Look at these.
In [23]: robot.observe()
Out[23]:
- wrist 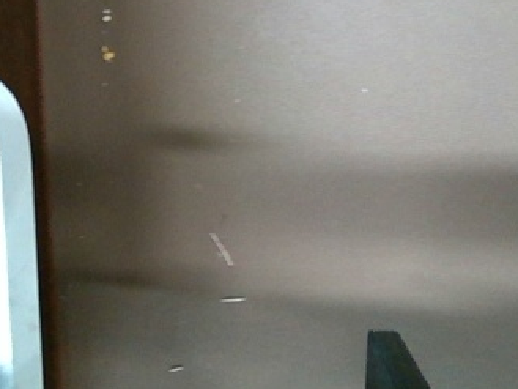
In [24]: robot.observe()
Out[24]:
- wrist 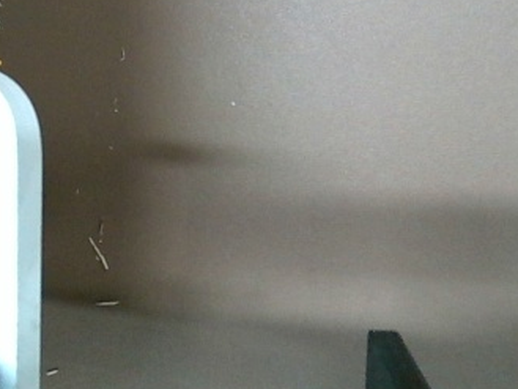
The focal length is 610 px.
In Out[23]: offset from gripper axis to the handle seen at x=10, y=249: Left: 3.6 cm and up: 3.6 cm
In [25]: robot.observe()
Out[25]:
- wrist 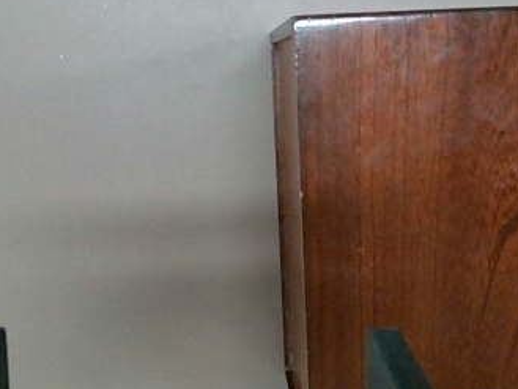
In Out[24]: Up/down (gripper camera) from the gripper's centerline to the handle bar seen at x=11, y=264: Up
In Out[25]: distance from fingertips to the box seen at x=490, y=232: 29.2 cm
